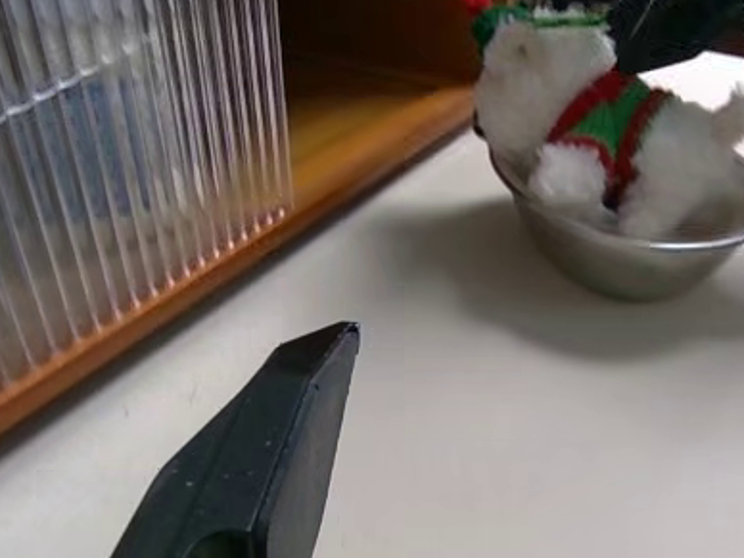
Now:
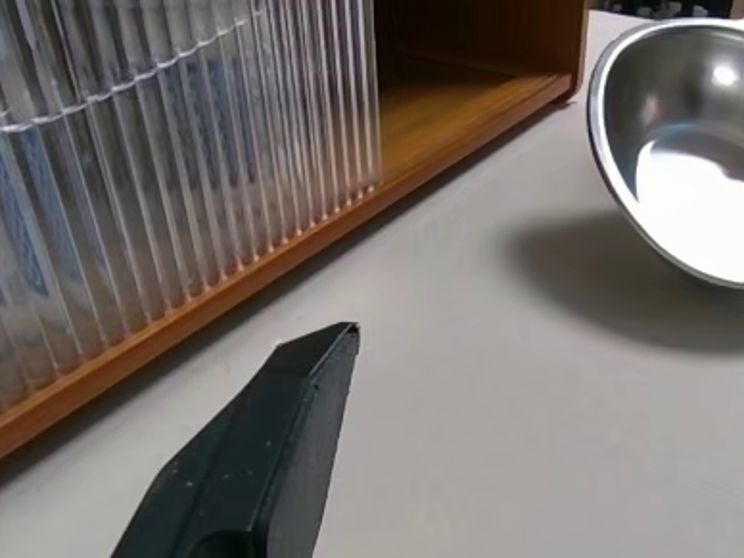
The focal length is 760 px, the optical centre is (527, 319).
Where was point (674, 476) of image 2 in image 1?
[588, 518]
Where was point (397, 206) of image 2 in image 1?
[311, 227]
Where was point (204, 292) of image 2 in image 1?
[95, 332]
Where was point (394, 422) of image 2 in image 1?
hidden
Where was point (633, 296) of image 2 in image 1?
[551, 324]
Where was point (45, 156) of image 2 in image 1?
out of view
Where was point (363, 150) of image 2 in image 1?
[271, 172]
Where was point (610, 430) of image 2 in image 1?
[525, 470]
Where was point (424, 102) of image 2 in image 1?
[340, 116]
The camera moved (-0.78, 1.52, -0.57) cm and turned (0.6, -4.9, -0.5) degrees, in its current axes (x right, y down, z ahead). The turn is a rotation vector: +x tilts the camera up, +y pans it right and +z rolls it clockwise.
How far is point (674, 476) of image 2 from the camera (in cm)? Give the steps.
Match in image 1: (588, 518)
Lens distortion: small
With the camera's turn undone = (588, 518) rotated by (-0.6, 4.9, 0.5) degrees = (652, 529)
Parallax in y = 529 - 476 = 53 px
Pixels from centre = 529 - 319 = 210 px
Depth = (focal length * move down - pixels from centre * move ahead) / parallax = (760 * 1.52 - 210 * (-0.57)) / 53 = (1155.2 - (-119.7)) / 53 = 1274.9 / 53 = 24.1 cm
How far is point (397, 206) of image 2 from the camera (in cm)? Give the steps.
Match in image 1: (311, 227)
Lens distortion: small
With the camera's turn undone = (311, 227) rotated by (-0.6, 4.9, 0.5) degrees = (381, 235)
Parallax in y = 235 - 206 = 29 px
Pixels from centre = 235 - 319 = -84 px
Depth = (focal length * move down - pixels from centre * move ahead) / parallax = (760 * 1.52 - (-84) * (-0.57)) / 29 = (1155.2 - 47.88) / 29 = 1107.32 / 29 = 38.2 cm
